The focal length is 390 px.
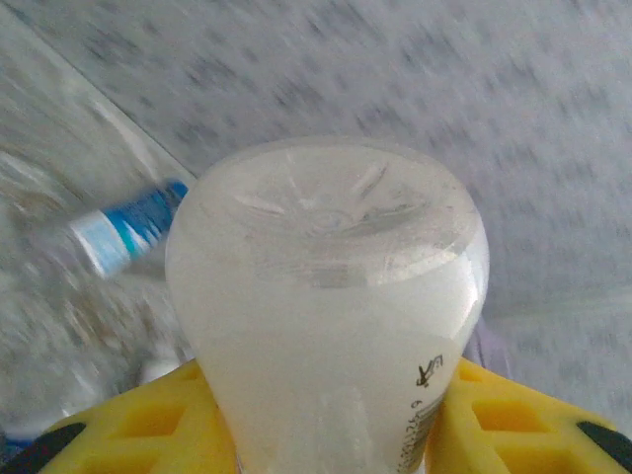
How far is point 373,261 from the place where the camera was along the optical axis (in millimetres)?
60

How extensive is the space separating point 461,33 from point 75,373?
41.8cm

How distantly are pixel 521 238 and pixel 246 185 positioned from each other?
2.030 ft

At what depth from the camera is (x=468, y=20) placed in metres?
0.317

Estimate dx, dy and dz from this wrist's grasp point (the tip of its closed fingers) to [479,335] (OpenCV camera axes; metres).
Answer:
(0.203, 0.091, 0.405)

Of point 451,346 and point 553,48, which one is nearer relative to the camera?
point 451,346

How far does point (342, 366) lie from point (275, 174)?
4.5 centimetres

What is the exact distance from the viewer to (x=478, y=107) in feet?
1.285

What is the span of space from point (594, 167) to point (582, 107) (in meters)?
0.109

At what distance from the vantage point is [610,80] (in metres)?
0.360

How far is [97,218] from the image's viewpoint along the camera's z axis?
0.281 meters

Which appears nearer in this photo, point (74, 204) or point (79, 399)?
point (79, 399)

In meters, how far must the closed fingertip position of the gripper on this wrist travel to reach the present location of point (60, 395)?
0.285

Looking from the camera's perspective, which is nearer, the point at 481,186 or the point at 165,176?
the point at 165,176

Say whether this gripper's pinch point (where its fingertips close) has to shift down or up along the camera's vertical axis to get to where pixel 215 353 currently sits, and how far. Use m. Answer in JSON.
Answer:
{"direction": "up", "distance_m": 0.017}

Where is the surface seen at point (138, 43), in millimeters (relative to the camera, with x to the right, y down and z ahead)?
(-163, -173, 343)

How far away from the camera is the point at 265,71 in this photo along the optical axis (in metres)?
0.365

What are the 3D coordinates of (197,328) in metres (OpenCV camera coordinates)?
(-0.020, 0.015, 0.062)

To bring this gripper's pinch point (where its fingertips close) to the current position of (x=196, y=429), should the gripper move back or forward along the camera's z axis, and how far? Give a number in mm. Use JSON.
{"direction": "back", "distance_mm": 31}

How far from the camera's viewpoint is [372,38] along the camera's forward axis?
33.3 cm

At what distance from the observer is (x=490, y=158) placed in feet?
1.494

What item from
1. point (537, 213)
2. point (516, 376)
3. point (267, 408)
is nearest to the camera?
point (267, 408)

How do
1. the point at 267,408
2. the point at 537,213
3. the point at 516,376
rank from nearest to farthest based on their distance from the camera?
the point at 267,408 < the point at 537,213 < the point at 516,376

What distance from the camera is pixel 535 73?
14.02 inches

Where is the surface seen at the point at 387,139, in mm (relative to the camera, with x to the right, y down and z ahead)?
(75, -110, 436)

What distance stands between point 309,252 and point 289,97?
1.179ft

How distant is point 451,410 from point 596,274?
0.792m
